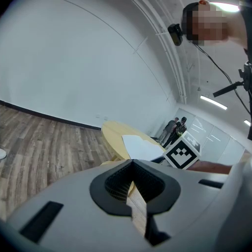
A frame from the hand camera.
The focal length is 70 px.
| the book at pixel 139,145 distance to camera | 427 mm. |
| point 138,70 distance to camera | 1568 mm. |
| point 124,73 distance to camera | 1445 mm. |
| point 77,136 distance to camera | 1258 mm. |
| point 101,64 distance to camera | 1121 mm. |
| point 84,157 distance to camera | 968 mm. |
